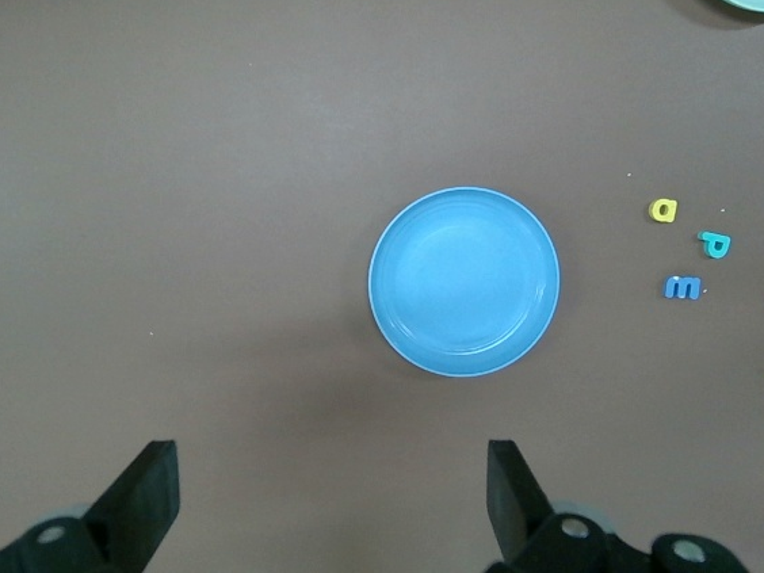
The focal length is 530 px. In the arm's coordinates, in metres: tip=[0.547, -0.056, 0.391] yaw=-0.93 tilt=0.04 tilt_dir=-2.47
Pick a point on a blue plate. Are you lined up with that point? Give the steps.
Blue plate: at (463, 268)
Where the gripper would land: (357, 265)
Error right in the image ≈ 0.112 m
Error up in the image ≈ -0.005 m
Image right, in the arm's axes = (cos(yaw), sin(yaw)) = (cos(-0.93), sin(-0.93)) = (0.598, -0.802)
Image up, in the arm's axes = (-sin(yaw), cos(yaw)) = (0.802, 0.598)
Move = error right * image right + error up * image up = 0.112 * (0.598, -0.802) + (-0.005) * (0.802, 0.598) = (0.063, -0.093) m
Goal = tip + move = (0.547, -0.056) + (0.063, -0.093) = (0.610, -0.149) m
Length of the move = sqrt(0.063^2 + (-0.093)^2) = 0.112 m
Lined up (within 0.02 m)? 0.112 >= 0.02, so no
